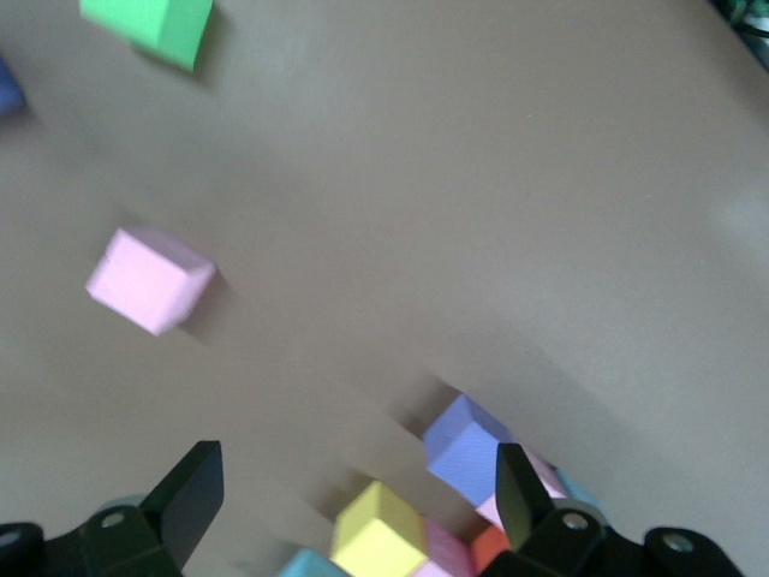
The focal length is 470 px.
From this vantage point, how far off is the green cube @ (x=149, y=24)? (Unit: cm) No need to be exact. 34 centimeters.
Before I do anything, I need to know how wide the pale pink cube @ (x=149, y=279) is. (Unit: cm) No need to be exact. 9 centimeters.
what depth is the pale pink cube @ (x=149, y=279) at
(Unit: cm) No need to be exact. 37 centimeters.
